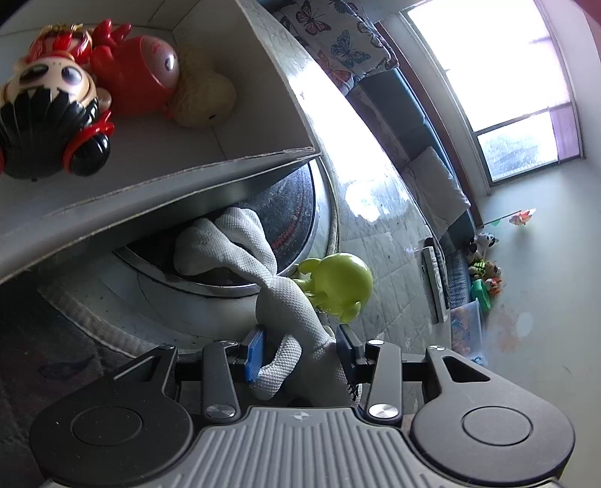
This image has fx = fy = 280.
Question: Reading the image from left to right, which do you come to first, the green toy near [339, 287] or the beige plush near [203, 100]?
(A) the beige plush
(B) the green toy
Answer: A

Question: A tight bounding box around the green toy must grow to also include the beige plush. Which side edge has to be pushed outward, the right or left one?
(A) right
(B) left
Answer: B

